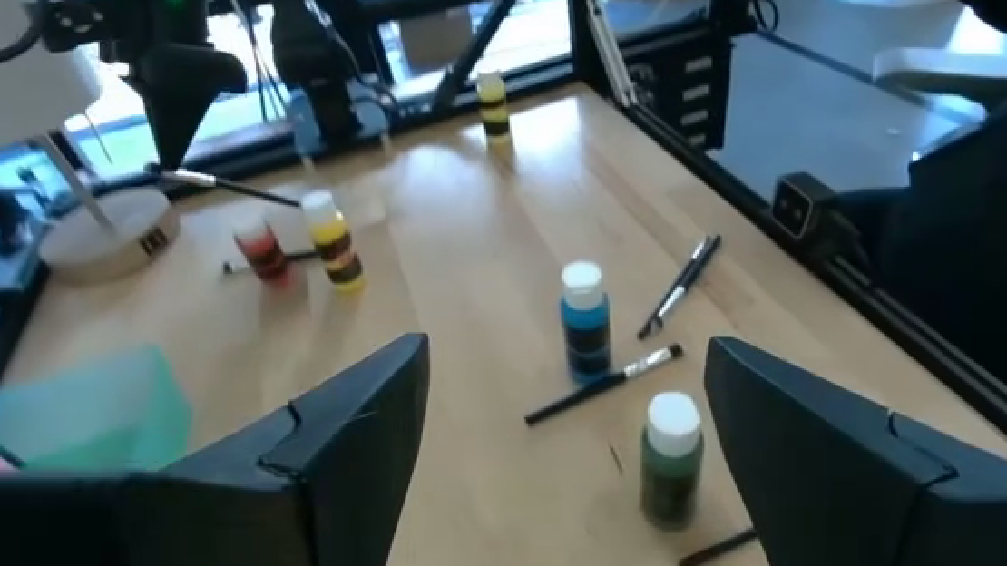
1. How wide is the blue bottle at x=585, y=305 from the gripper's point of view (inches)?
1.2in
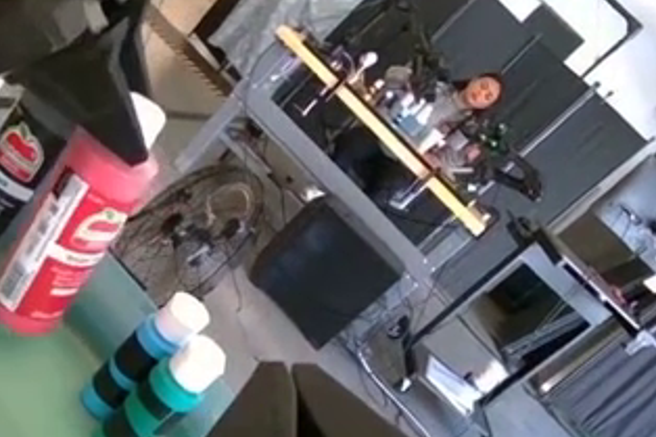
2. How wide is the pink-red bottle at x=92, y=195 from the gripper's point of view (inches)?
1.8in
